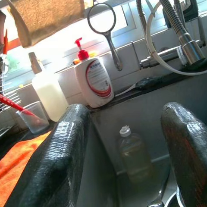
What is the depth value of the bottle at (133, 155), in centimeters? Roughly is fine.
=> 46 centimeters
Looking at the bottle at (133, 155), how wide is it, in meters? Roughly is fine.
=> 0.07 meters
